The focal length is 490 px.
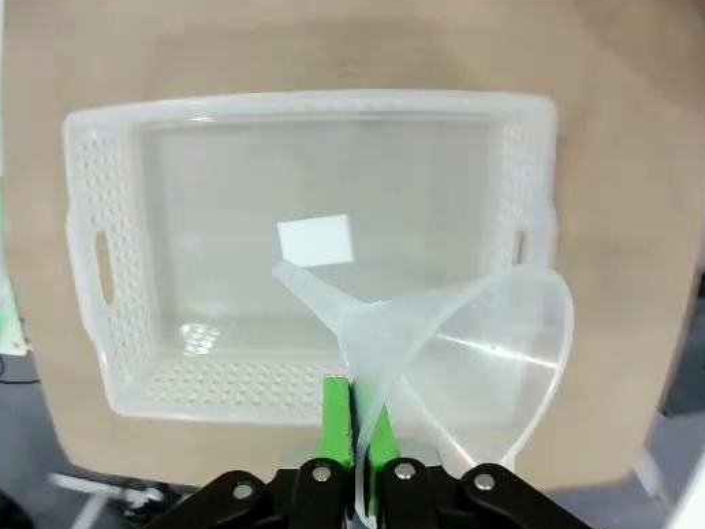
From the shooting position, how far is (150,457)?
1.409 feet

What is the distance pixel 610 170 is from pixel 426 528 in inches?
13.02

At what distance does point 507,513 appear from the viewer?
87mm

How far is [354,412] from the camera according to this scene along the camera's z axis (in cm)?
13.0

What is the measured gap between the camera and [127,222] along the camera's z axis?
339mm

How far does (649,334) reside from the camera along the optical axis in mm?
378

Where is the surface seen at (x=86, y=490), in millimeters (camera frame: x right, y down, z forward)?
(-986, 832, 1516)

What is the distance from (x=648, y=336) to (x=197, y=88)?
16.44 inches

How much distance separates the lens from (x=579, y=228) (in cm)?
34.8

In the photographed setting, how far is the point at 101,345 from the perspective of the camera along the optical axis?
0.305 metres

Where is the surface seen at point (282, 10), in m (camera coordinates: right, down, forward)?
(-0.047, -0.174, 0.305)

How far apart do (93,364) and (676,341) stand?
1.742 ft

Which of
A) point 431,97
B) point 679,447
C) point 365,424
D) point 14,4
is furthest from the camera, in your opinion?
point 679,447

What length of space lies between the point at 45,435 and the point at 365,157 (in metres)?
1.797

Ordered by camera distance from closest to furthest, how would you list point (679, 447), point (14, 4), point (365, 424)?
point (365, 424) → point (14, 4) → point (679, 447)

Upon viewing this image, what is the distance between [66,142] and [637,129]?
395mm

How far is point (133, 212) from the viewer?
0.346 m

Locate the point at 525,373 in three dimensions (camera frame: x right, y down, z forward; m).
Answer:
(0.063, 0.039, 0.170)

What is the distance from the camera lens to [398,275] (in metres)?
0.365

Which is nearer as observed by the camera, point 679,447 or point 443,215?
point 443,215

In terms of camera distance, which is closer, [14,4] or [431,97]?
[431,97]

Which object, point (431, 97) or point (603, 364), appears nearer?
point (431, 97)

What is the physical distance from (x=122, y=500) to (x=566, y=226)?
5.739ft
